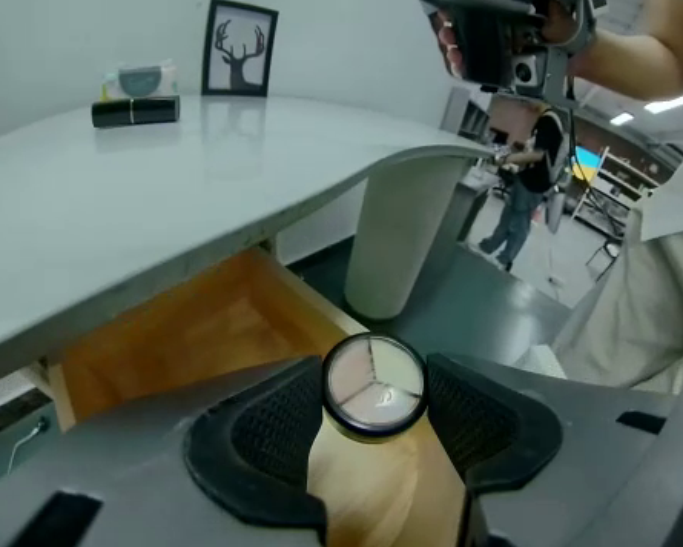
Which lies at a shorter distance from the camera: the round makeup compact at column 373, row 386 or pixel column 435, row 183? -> round makeup compact at column 373, row 386
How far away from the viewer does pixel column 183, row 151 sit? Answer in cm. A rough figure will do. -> 10
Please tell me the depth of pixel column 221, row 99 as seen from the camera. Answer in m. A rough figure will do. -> 0.33
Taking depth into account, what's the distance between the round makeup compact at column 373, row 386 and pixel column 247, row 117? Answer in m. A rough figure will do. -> 0.24
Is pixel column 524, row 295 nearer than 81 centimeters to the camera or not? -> No.
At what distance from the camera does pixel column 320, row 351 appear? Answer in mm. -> 235
